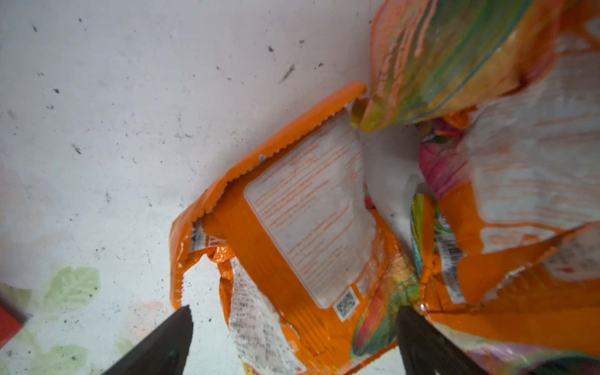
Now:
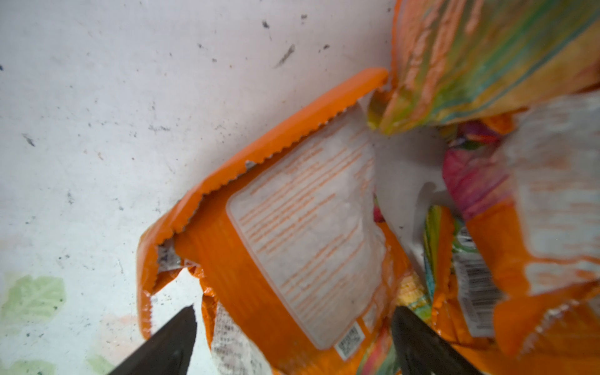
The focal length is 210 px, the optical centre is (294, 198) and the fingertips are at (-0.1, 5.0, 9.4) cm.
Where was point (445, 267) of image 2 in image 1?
[429, 247]
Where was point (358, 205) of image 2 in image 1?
[348, 190]
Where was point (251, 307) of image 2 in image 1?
[265, 269]
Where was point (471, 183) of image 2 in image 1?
[440, 169]
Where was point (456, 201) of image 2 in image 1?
[430, 185]
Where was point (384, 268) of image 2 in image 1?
[375, 246]
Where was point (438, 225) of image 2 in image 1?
[422, 210]
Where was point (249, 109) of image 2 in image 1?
[258, 117]
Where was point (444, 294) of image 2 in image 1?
[430, 271]
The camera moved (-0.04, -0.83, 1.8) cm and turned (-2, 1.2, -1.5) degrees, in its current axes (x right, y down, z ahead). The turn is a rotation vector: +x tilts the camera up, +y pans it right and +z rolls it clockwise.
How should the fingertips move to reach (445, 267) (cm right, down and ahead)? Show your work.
Match in image 1: (429, 247)
Lens distortion: small
Corrected for the turn = (429, 247) rotated by (2, -1.2, 1.5) degrees = (421, 242)
Disparity in y = 242 − 267 = -25 px
Pixels from centre = 242 − 198 = 44 px
Depth = (focal length × move down − pixels from centre × move ahead) / disparity = (210 × (-0.83) − 44 × 1.8) / (-25) = (-174.3 − 79.2) / (-25) = -253.5 / (-25) = 10.1 cm
Right of the camera ≈ 7.3 cm
Down from the camera ≈ 3.1 cm
From the fingertips = (right, down, depth) − fingertips = (7.3, 3.1, 10.1) − (-0.1, 5.0, 9.4) = (7.4, -1.9, 0.7) cm
Is that point where the fingertips would close? no
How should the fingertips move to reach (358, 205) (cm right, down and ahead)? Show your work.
Match in image 1: (348, 190)
Lens distortion: small
Corrected for the turn = (348, 190) rotated by (2, -1.2, 1.5) degrees = (344, 184)
Disparity in y = 184 − 205 = -21 px
Pixels from centre = 184 − 198 = -14 px
Depth = (focal length × move down − pixels from centre × move ahead) / disparity = (210 × (-0.83) − (-14) × 1.8) / (-21) = (-174.3 − (-25.2)) / (-21) = -149.1 / (-21) = 7.1 cm
Right of the camera = (x − centre x) × depth / focal length = (358 − 294) × 7.1 / 210 = 2.2 cm
Down from the camera = (y − centre y) × depth / focal length = (205 − 198) × 7.1 / 210 = 0.2 cm
From the fingertips = (right, down, depth) − fingertips = (2.2, 0.2, 7.1) − (-0.1, 5.0, 9.4) = (2.3, -4.8, -2.3) cm
Is that point where the fingertips would close? no
